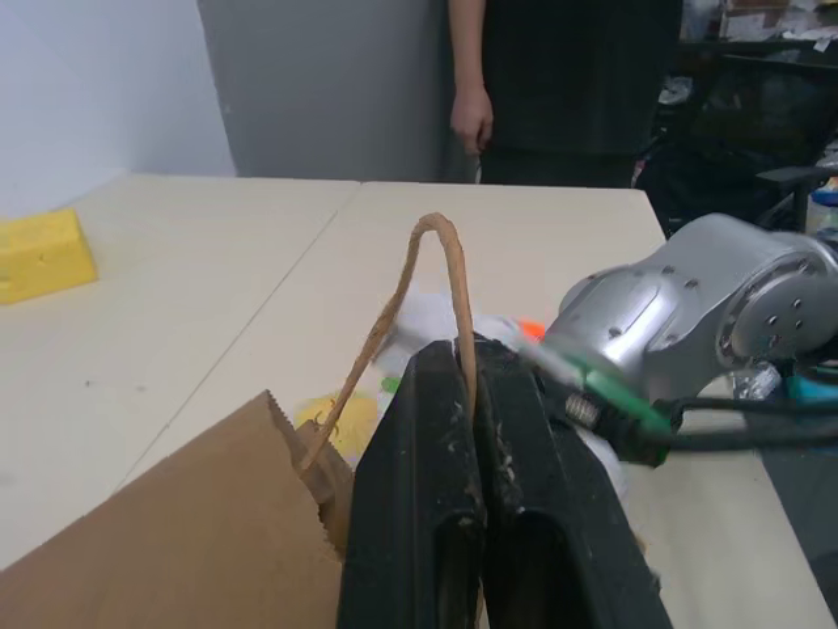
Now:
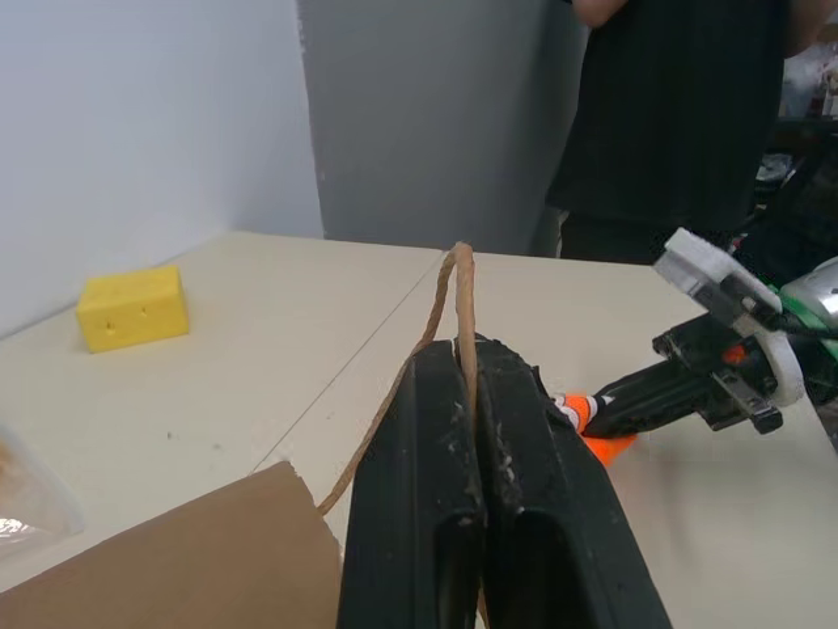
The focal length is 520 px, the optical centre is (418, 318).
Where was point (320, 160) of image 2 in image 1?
[222, 91]
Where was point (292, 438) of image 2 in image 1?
[214, 379]
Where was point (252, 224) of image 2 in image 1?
[154, 163]
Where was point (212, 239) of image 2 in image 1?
[111, 181]
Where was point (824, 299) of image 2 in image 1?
moved
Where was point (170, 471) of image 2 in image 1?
[92, 418]
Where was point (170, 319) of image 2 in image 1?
[73, 267]
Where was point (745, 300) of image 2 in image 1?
moved
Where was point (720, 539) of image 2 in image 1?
hidden
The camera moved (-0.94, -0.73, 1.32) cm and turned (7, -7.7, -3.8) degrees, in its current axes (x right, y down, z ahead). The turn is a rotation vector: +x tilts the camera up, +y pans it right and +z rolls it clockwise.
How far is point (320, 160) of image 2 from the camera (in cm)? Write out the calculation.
In image 1: (222, 91)
Lens distortion: small
With the camera's turn undone = (222, 91) rotated by (-7, 7.7, 3.8) degrees = (317, 161)
Disparity in x = 317 − 320 = -3 px, too small to triangulate
Depth ≈ 104.6 cm
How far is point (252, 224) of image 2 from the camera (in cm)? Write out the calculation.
In image 1: (154, 163)
Lens distortion: small
With the camera's turn undone = (154, 163) rotated by (-7, 7.7, 3.8) degrees = (251, 223)
Disparity in x = 251 − 252 = -1 px, too small to triangulate
Depth ≈ 90.6 cm
